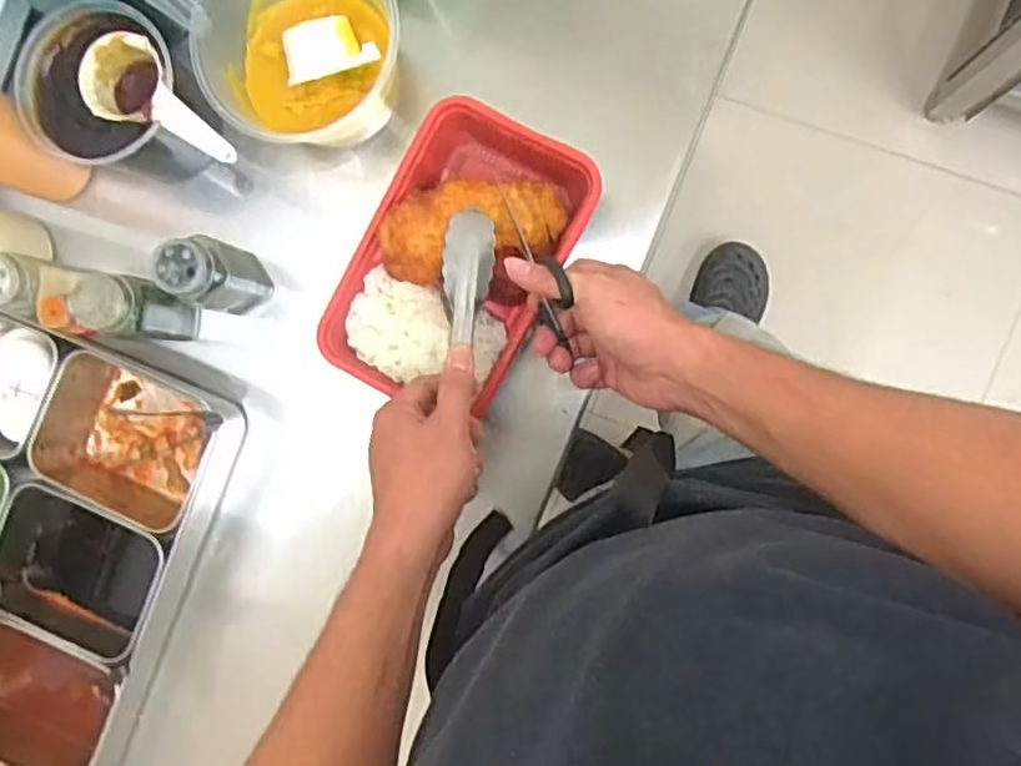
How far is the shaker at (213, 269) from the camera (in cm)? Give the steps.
Opposite edges: (155, 250), (271, 297)
Real span ≈ 9.1 cm
Span in pixels = √((271 - 155)² + (297 - 250)²) = 125 px
Focal length ≈ 780 px
Distance = focal length × real span / span in pixels = 780 × 9.1 / 125 = 56.8 cm
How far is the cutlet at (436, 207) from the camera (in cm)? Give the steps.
Opposite edges: (380, 251), (563, 196)
Real span ≈ 13.8 cm
Span in pixels = √((563 - 380)² + (251 - 196)²) = 191 px
Distance = focal length × real span / span in pixels = 780 × 13.8 / 191 = 56.4 cm
